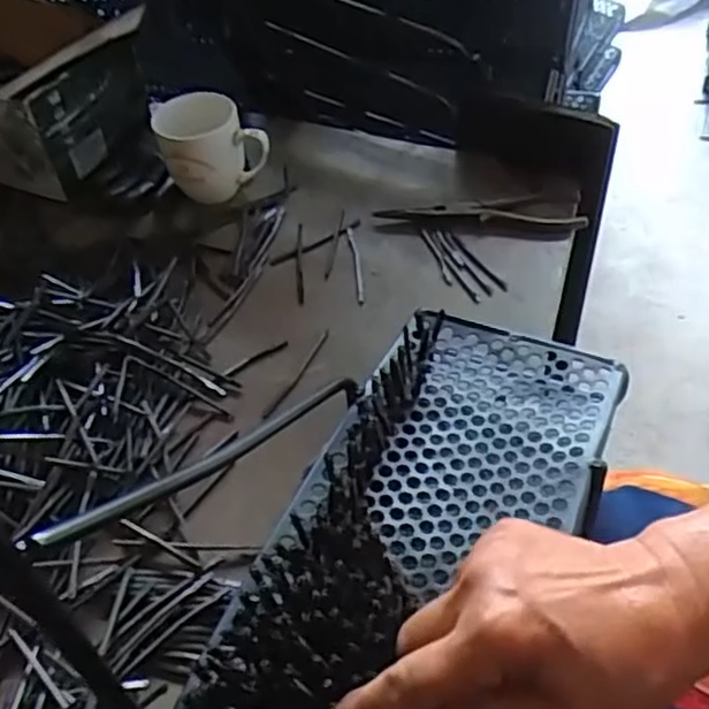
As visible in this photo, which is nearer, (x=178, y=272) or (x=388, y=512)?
(x=388, y=512)

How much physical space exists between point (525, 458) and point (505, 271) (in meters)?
0.27

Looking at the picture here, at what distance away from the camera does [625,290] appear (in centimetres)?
146.2

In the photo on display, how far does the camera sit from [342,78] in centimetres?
84.9

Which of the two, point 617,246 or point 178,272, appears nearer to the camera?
point 178,272

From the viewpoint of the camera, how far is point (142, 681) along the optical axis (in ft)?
1.41

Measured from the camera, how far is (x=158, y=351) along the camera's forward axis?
0.61 m

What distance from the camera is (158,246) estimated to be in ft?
2.34

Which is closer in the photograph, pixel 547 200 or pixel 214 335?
pixel 214 335

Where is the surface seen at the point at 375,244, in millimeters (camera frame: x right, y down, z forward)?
(20, -104, 714)

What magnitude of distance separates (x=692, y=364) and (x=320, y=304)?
90.2 cm

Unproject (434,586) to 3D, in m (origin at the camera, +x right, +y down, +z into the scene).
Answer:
(0.041, 0.119, 0.388)

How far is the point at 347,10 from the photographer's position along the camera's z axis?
0.76 meters

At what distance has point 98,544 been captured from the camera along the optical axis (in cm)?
50.3

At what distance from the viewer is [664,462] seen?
119.0 cm

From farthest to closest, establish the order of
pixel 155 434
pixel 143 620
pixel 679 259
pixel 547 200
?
1. pixel 679 259
2. pixel 547 200
3. pixel 155 434
4. pixel 143 620

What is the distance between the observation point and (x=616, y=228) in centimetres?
160.4

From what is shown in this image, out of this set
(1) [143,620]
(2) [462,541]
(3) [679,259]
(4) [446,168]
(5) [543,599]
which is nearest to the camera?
(5) [543,599]

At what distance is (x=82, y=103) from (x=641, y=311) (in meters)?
1.05

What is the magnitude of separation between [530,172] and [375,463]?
457 mm

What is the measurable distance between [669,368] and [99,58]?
3.335ft

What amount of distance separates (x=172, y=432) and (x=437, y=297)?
0.821ft

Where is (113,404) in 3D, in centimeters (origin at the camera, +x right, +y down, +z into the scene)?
(-18.0, 3.7, 56.6)
